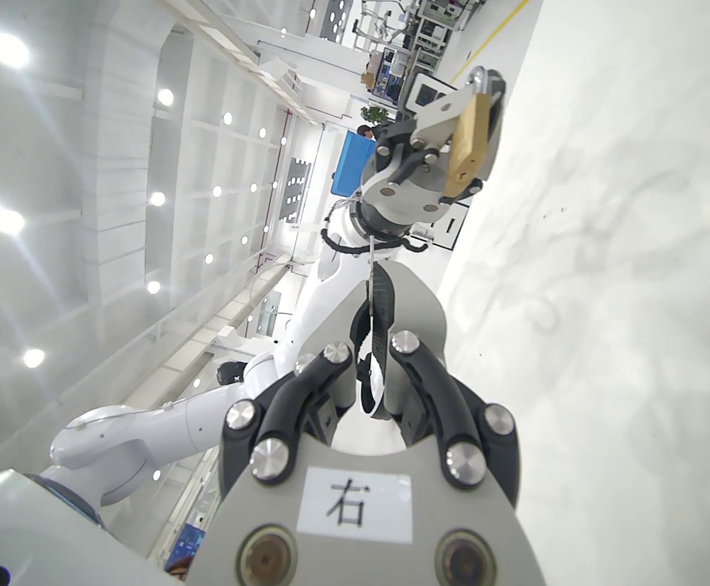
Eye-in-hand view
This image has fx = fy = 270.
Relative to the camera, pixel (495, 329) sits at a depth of 0.303 m.
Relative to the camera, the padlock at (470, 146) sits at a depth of 0.125 m.
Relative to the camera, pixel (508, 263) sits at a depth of 0.312 m.
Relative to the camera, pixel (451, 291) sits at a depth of 0.457 m.
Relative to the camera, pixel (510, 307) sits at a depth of 0.288 m.
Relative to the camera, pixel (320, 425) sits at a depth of 0.077 m.
